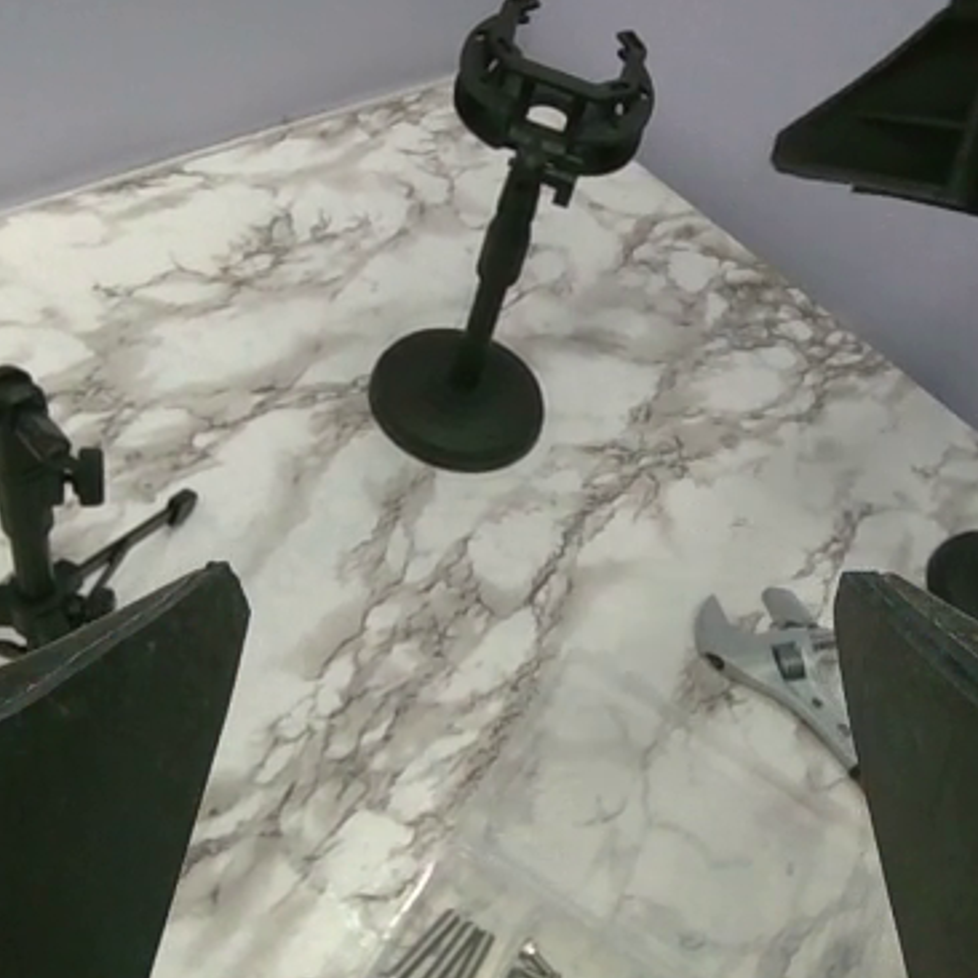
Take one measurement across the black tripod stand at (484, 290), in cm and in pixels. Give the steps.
Physical size ≈ 23.0 cm
Edge pixels: (426, 460), (559, 74)
Size in the image = √((559 - 426)² + (460 - 74)²) = 408 px
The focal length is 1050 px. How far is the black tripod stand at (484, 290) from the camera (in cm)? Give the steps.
Distance = focal length × physical size / size in the image = 1050 × 23.0 / 408 = 59.2 cm
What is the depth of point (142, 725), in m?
0.12
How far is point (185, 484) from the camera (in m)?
0.56
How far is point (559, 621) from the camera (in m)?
0.58
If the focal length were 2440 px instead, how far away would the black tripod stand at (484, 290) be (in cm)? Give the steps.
Distance = focal length × physical size / size in the image = 2440 × 23.0 / 408 = 137.5 cm
